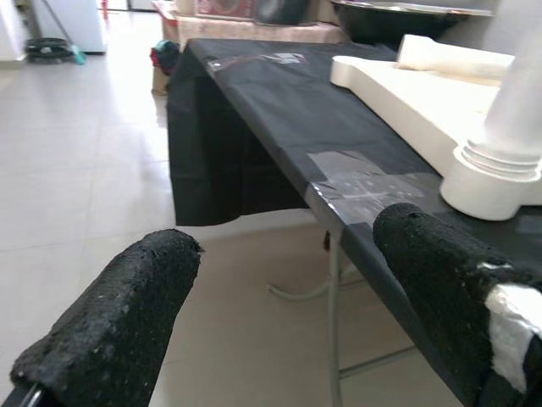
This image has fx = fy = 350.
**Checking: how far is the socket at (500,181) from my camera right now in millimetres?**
254 mm.

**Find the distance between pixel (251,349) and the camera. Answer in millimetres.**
813 mm.

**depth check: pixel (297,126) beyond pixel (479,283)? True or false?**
True.

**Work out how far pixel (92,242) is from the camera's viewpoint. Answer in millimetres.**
1031 mm.

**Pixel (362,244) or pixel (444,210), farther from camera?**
Pixel (444,210).

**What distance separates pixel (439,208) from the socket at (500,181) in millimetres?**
50 mm.

